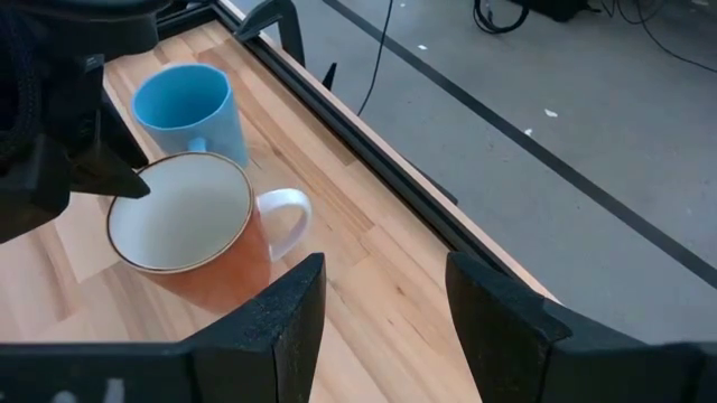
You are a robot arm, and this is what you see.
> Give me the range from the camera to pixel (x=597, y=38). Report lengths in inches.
79.4
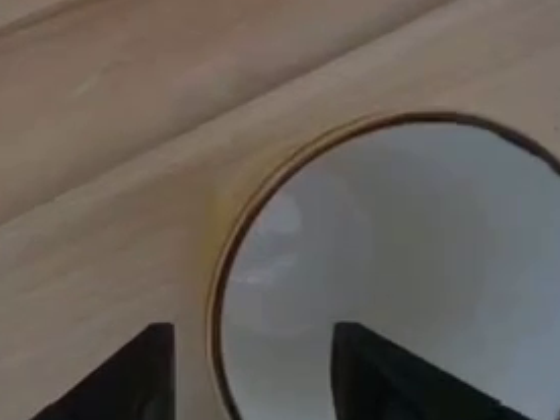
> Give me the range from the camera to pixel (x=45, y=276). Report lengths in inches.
9.6
